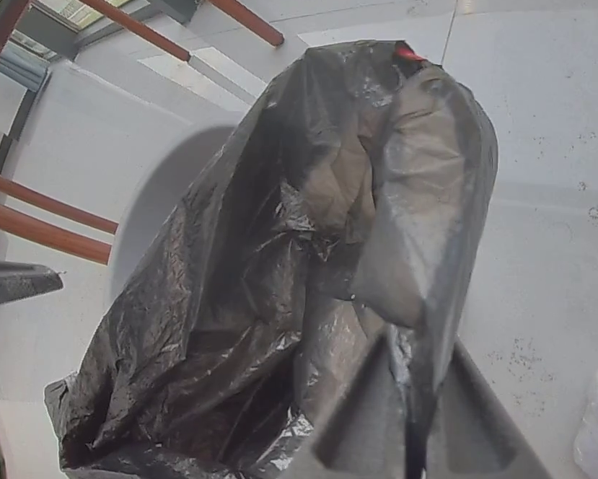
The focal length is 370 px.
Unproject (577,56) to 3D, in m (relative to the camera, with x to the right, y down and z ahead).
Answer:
(0.282, -0.180, 0.281)

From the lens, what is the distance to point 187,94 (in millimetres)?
801

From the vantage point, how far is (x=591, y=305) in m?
0.26

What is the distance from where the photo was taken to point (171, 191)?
0.910ft

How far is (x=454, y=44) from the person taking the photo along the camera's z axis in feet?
1.26

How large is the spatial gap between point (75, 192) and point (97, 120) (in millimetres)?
242

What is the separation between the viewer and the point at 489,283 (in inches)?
12.97

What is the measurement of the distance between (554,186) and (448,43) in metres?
0.23

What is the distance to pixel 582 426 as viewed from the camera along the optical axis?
0.24 metres

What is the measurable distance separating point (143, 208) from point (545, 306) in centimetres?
34.0

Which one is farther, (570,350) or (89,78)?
(89,78)

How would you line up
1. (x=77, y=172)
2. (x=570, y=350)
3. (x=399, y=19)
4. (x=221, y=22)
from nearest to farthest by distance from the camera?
(x=570, y=350) < (x=399, y=19) < (x=221, y=22) < (x=77, y=172)

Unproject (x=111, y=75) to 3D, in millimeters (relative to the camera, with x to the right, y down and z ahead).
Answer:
(-704, -534, 1256)

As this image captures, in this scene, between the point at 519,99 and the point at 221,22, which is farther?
the point at 221,22

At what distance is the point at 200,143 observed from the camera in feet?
0.85

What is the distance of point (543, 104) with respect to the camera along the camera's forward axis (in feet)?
1.00

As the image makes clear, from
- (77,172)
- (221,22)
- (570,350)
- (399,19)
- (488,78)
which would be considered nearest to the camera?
(570,350)

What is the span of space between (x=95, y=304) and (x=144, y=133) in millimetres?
414

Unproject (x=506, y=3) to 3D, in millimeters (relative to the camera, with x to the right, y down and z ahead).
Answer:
(240, -280, 342)

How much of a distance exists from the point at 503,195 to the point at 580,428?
22.5 cm

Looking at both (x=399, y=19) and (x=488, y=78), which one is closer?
(x=488, y=78)

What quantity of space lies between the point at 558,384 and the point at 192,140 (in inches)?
13.89

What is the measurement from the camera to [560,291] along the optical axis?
11.14 inches
